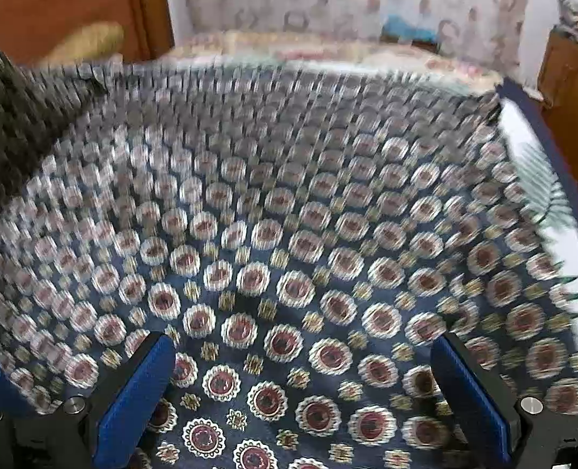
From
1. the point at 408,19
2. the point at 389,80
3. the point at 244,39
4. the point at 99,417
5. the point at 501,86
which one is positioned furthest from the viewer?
the point at 408,19

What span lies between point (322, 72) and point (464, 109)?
12.8cm

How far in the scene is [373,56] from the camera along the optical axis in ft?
3.653

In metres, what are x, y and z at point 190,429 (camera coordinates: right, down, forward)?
(-0.036, 0.068, 0.100)

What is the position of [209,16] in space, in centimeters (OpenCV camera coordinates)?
(-53.9, -143.4, 179.8)

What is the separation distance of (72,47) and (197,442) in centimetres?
53.9

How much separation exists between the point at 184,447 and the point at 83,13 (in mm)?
1239

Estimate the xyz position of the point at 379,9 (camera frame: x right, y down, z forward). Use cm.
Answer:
(49.9, -130.3, 154.2)

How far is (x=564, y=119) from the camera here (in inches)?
47.48

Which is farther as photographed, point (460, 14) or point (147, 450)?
point (460, 14)

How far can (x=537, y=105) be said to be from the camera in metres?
1.461

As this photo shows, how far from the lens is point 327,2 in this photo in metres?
1.589

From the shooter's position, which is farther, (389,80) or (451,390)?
(389,80)

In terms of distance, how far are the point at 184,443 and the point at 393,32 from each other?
194.4cm

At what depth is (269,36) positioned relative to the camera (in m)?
1.278

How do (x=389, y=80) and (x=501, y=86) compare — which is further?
(x=501, y=86)

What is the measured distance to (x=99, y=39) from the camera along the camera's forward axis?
390 millimetres

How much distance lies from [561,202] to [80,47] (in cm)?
60.6

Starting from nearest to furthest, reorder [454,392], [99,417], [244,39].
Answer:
[99,417] < [454,392] < [244,39]

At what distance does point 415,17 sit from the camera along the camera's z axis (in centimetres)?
150.7

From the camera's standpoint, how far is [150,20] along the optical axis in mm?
1088

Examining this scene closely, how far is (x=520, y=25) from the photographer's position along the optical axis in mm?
1270

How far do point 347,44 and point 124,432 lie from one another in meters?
1.450
